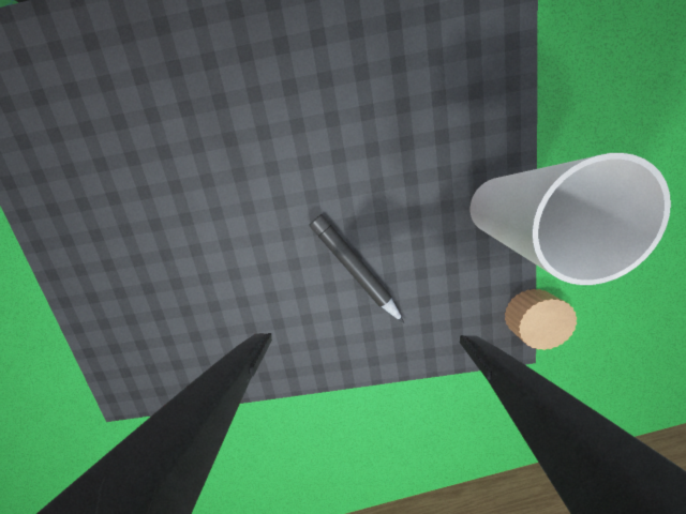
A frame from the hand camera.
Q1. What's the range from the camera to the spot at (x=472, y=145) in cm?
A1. 25.2

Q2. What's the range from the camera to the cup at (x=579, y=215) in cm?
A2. 20.7

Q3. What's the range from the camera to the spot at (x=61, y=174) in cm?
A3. 26.4

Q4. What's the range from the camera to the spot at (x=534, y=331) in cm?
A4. 27.1

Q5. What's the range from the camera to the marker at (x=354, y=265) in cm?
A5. 26.6

